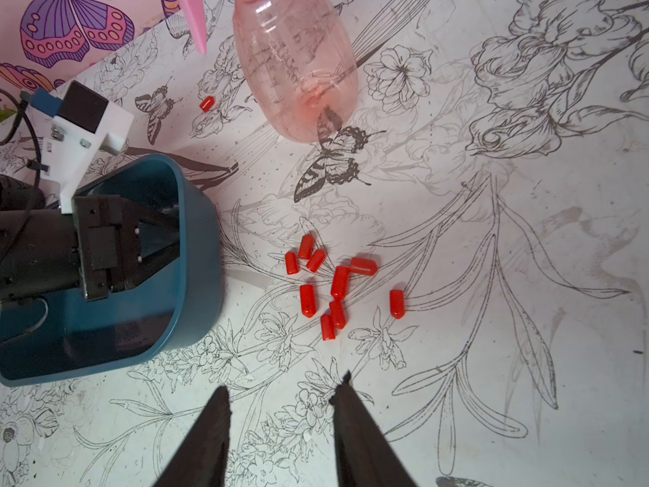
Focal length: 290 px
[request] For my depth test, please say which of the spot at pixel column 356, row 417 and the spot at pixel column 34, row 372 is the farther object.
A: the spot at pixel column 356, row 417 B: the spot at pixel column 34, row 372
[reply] B
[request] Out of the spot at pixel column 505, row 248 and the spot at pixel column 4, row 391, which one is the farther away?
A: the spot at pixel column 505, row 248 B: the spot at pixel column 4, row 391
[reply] B
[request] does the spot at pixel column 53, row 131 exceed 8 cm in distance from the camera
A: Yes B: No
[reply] A
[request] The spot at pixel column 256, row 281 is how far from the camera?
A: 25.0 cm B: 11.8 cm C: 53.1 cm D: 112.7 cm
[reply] A
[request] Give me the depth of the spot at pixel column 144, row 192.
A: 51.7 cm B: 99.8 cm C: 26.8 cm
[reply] C
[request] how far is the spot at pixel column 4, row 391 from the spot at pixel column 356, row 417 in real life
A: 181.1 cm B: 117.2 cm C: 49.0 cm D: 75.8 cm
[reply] C
